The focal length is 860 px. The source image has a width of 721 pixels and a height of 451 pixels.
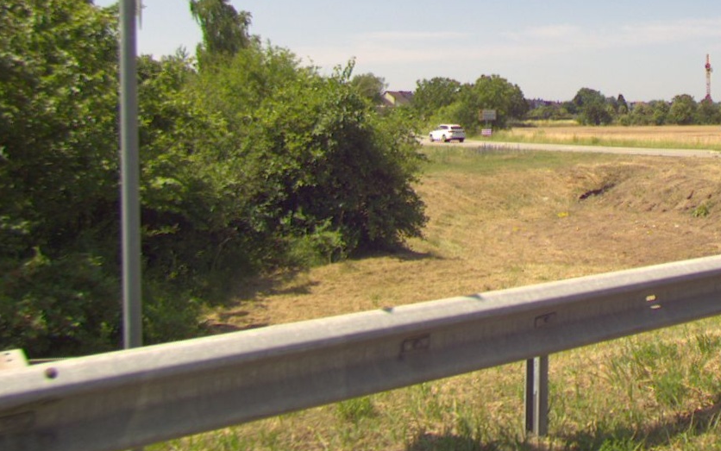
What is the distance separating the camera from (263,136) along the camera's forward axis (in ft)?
50.7

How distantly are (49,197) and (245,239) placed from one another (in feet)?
15.8

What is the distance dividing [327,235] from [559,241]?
13429mm

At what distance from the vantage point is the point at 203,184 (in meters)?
13.1

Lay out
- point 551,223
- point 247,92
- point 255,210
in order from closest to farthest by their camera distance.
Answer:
point 255,210 < point 247,92 < point 551,223

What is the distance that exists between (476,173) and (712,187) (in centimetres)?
1008

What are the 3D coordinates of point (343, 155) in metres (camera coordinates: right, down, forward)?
(-0.27, -1.21, 15.72)

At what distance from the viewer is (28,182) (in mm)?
9955

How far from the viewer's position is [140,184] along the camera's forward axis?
38.8 ft

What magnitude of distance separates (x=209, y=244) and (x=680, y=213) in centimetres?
1965

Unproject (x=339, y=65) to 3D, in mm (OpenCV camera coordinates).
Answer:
(-358, -2736, 15435)

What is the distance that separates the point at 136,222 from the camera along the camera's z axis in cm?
1301

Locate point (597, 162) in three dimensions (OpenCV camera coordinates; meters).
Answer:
(10.63, -2.60, 37.55)

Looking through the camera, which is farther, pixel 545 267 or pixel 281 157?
pixel 545 267

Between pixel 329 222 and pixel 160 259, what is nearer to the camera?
pixel 160 259

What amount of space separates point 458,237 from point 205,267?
13.9 metres

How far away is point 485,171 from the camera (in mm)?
36028

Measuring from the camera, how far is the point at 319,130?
1526 centimetres

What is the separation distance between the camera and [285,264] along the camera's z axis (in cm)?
1456

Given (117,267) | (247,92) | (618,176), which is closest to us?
(117,267)

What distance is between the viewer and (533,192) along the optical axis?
1318 inches

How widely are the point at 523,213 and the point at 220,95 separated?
17852 millimetres

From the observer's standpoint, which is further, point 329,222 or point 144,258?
point 329,222
